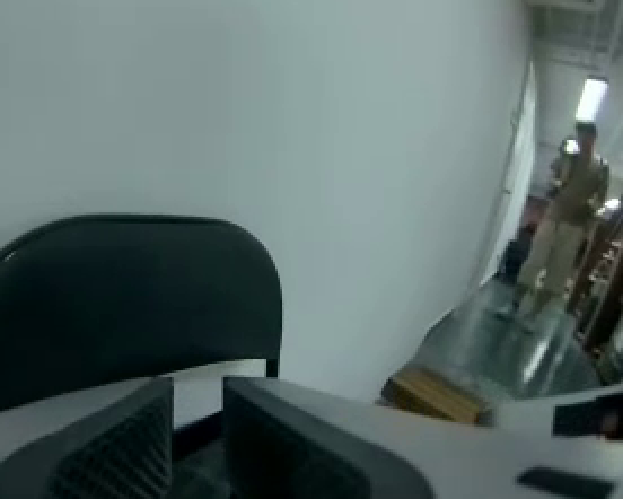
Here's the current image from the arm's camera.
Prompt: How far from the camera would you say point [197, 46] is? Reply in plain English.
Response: Point [197, 46] is at a depth of 0.293m.

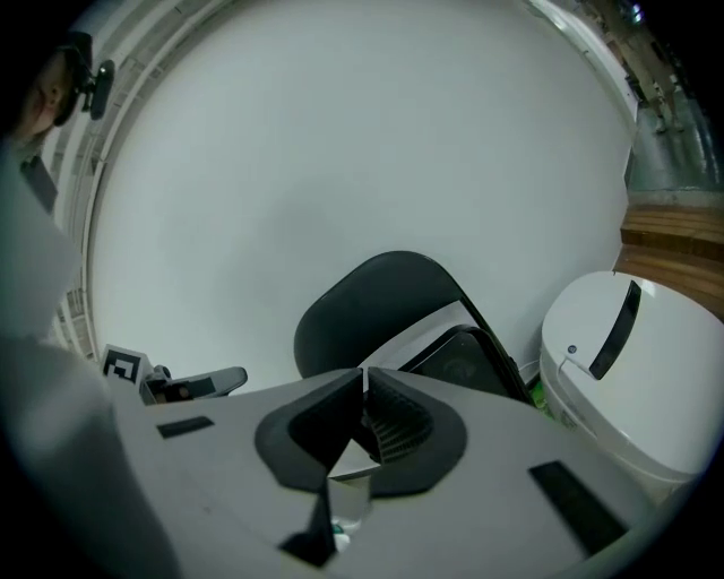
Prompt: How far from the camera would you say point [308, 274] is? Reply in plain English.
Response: Point [308, 274] is at a depth of 0.415m.

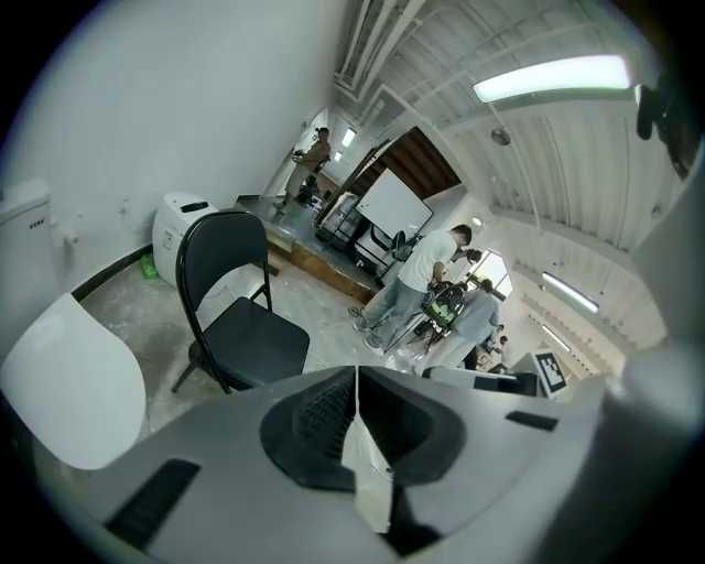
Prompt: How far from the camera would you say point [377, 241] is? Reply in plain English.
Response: Point [377, 241] is at a depth of 3.189m.

